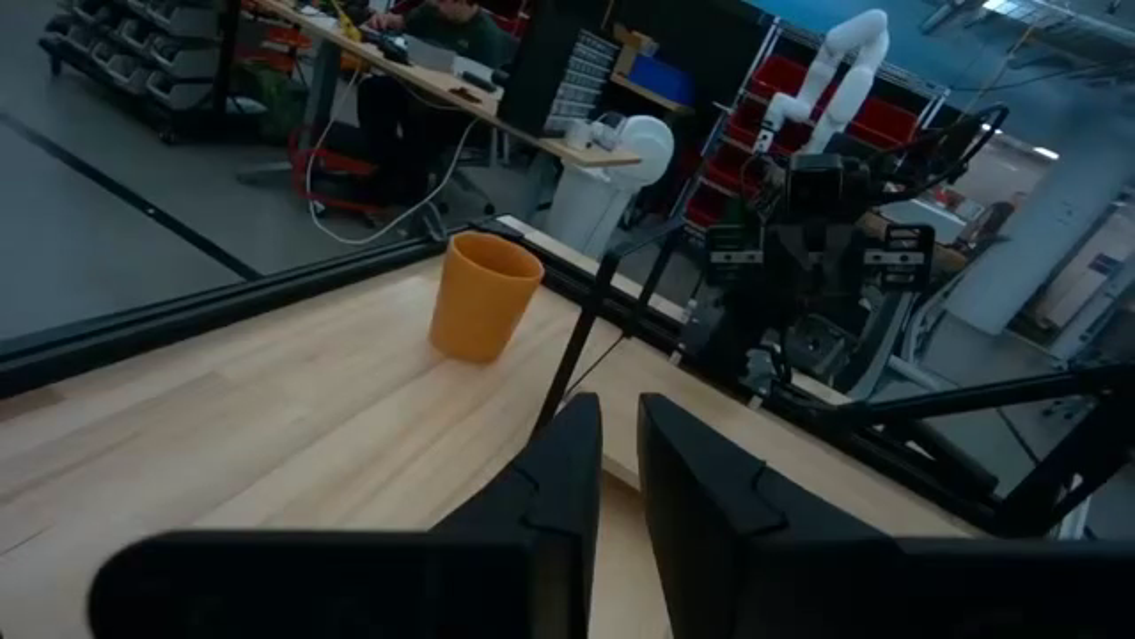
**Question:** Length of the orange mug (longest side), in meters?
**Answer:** 0.122 m

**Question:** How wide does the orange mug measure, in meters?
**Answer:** 0.076 m

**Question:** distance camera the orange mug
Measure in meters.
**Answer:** 0.494 m

